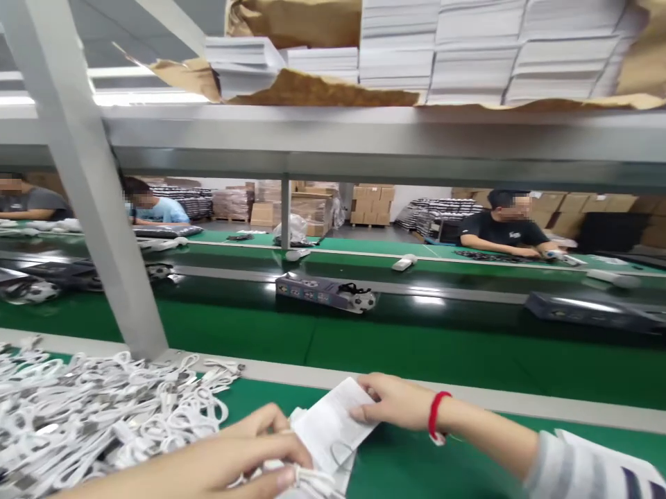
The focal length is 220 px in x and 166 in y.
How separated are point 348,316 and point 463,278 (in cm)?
138.6

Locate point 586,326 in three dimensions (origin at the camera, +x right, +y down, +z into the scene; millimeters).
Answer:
(717, 289, 631)

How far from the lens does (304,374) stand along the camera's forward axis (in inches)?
14.46

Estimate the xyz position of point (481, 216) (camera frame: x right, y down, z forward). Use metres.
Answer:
(1.060, -0.309, 1.578)

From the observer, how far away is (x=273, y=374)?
367 mm

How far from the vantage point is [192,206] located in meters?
5.808

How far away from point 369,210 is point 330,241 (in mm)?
4345

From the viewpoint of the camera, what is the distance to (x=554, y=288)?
3.929 ft

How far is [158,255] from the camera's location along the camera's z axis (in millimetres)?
1217

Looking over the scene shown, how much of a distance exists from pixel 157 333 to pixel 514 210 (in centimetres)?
177.0

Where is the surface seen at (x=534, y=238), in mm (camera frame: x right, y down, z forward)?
(1369, -97, 1512)

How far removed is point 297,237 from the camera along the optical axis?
1207 mm

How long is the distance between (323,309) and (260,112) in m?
0.564

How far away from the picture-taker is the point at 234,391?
1.130 ft

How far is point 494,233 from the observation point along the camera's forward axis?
149.8cm

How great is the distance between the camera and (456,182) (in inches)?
43.69
